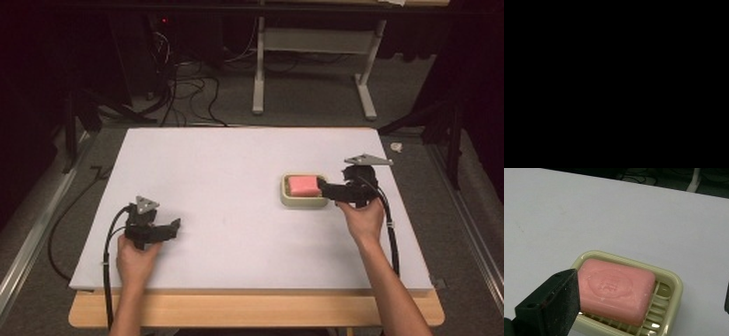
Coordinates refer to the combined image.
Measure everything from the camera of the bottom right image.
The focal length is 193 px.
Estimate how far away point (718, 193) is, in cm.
149.8
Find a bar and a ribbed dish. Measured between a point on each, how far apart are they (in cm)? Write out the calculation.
Bar: pixel (615, 288), depth ≈ 17.9 cm
Ribbed dish: pixel (672, 295), depth ≈ 18.7 cm
Difference across the image ≈ 5.6 cm
Depth difference = 18.7 - 17.9 = 0.8 cm
Straight-line distance = sqrt(difference across the image^2 + depth difference^2) = sqrt(5.6^2 + 0.8^2) = 5.7 cm
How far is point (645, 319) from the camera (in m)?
0.190
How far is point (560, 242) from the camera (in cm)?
28.5
